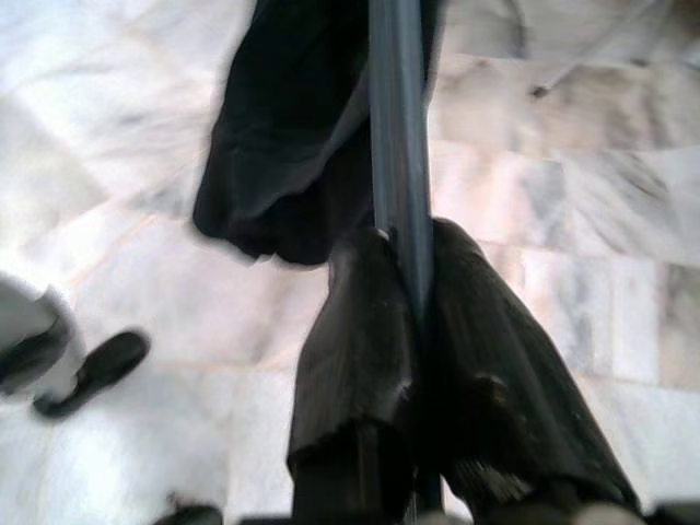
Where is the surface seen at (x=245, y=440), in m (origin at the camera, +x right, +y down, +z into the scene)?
(-0.170, 0.299, 0.726)

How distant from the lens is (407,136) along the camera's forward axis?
7.2cm

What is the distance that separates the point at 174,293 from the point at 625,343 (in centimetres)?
90.4

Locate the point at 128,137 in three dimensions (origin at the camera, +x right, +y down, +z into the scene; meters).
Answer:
(-0.462, -0.254, 0.924)

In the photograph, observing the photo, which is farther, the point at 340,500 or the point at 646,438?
the point at 646,438

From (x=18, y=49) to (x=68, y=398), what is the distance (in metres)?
0.778

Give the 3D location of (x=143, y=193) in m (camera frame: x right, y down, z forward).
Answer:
(-0.410, -0.130, 0.882)

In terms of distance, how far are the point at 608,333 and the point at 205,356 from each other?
0.804 metres

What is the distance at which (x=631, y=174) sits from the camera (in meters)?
1.087

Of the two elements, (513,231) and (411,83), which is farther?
(513,231)

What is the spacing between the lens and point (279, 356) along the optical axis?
789 mm

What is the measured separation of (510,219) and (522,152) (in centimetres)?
19.3

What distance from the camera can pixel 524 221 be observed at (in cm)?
98.7

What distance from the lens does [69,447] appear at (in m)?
0.695

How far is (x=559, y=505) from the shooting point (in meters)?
0.059

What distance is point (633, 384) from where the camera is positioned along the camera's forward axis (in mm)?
884

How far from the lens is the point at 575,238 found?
3.244 feet

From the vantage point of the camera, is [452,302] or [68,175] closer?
[452,302]

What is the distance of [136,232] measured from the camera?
2.779 ft

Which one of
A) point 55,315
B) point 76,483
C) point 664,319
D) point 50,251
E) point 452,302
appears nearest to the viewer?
point 452,302

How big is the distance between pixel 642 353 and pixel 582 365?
14.3 cm

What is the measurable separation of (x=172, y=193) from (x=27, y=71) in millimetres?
427

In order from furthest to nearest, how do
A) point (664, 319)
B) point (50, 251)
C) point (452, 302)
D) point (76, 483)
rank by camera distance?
point (664, 319), point (50, 251), point (76, 483), point (452, 302)
